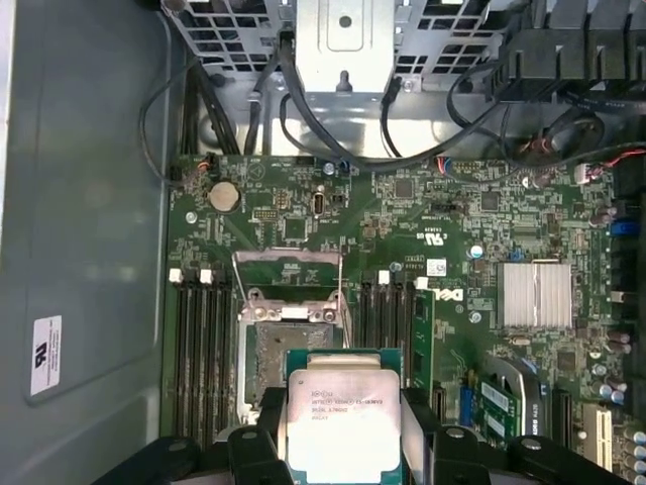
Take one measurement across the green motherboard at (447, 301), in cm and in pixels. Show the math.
Actual span: about 29.9 cm
Edge pixels: (167, 298), (610, 303)
Span in the image = sqrt((610 - 167)^2 + (303 - 298)^2) = 443 px
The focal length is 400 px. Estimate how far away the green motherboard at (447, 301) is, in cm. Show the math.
Distance from the camera = focal length * actual span / span in the image = 400 * 29.9 / 443 = 27.0 cm
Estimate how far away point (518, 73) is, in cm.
20.2
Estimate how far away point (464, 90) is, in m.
0.29
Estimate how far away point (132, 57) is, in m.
0.23
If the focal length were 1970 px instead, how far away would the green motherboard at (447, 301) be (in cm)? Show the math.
Distance from the camera = focal length * actual span / span in the image = 1970 * 29.9 / 443 = 133.0 cm
